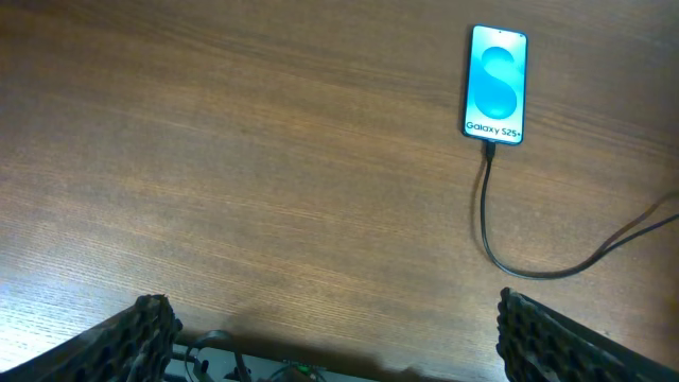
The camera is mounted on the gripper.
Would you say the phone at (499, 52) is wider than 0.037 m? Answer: Yes.
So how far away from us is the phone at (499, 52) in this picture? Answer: 17.3 in.
